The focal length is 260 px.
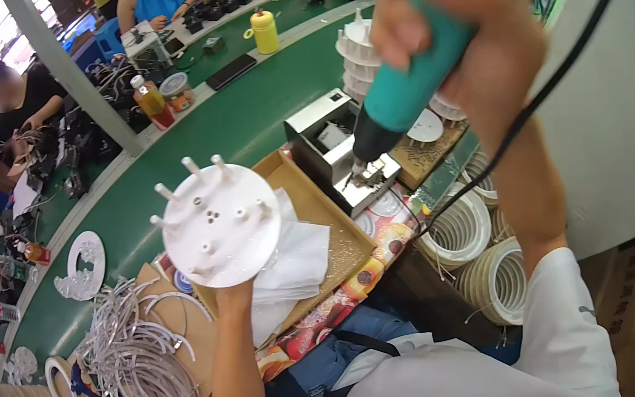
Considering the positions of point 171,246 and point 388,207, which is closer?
point 171,246

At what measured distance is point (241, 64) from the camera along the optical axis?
0.697 metres

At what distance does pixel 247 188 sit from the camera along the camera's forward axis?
0.215 m

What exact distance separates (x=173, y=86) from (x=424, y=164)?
0.668 m

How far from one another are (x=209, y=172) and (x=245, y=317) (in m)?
0.163

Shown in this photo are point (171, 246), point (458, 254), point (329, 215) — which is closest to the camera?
point (171, 246)

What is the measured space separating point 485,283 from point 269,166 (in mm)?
557

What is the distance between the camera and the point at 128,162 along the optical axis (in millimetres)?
592

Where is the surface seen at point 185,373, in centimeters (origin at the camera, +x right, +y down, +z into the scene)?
(-26.1, 35.1, 38.6)

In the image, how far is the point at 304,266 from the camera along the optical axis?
1.476 feet

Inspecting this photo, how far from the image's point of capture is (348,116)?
0.498m

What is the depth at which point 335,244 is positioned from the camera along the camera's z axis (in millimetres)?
484

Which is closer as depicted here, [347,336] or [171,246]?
[171,246]

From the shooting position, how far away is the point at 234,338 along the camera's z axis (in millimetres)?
255

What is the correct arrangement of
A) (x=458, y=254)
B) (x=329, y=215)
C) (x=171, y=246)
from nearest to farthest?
(x=171, y=246)
(x=329, y=215)
(x=458, y=254)

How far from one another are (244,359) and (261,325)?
165 mm

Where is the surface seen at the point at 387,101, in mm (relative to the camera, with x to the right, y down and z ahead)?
(38, -52, 131)

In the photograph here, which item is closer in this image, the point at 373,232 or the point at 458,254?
the point at 373,232

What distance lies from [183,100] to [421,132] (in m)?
0.616

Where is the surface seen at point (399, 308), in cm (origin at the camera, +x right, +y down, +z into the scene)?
(38.7, 52.4, 112.4)

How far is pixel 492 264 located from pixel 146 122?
1.004m

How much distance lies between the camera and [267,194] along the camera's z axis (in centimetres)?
21.5

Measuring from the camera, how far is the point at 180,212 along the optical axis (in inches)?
8.09
